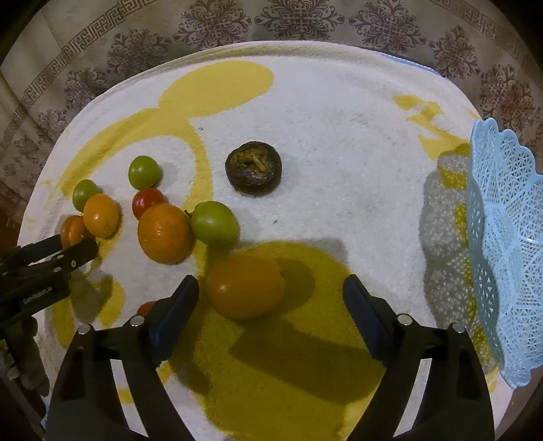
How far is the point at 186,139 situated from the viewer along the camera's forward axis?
17.2 centimetres

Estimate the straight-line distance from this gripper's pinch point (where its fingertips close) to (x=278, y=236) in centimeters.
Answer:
2.8

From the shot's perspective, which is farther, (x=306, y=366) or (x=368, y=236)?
(x=368, y=236)

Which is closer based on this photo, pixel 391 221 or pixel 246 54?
pixel 391 221

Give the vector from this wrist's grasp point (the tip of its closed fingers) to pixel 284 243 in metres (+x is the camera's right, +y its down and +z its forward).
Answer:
(0.009, -0.024, 0.002)

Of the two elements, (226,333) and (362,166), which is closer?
(226,333)

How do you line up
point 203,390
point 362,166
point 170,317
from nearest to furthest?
point 170,317, point 203,390, point 362,166

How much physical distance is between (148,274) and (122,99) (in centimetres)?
29.8

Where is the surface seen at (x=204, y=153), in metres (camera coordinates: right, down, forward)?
(-0.054, -0.058, 0.164)

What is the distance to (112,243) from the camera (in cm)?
14.8

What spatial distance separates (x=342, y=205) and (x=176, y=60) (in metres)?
0.331

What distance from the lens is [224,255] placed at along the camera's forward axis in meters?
0.134

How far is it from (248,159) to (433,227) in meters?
0.139

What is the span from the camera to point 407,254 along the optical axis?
114mm

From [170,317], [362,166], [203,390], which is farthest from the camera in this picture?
[362,166]

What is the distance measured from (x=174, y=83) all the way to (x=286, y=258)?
0.279 metres

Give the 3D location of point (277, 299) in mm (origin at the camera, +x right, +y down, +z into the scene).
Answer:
(5, 40, 104)

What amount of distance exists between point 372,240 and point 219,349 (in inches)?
4.70

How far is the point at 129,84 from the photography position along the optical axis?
0.822 feet

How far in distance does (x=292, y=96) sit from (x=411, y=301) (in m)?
0.200

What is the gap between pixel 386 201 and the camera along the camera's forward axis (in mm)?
128

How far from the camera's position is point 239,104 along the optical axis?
7.16 inches

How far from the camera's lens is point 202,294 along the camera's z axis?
0.415ft

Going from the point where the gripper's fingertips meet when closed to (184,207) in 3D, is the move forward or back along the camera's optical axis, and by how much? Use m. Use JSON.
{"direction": "forward", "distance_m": 0.021}

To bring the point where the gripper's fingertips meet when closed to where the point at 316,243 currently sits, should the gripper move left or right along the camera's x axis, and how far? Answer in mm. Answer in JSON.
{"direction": "right", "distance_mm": 29}

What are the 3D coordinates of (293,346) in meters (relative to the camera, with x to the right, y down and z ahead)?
(0.014, 0.073, 0.108)

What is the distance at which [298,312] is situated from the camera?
115 millimetres
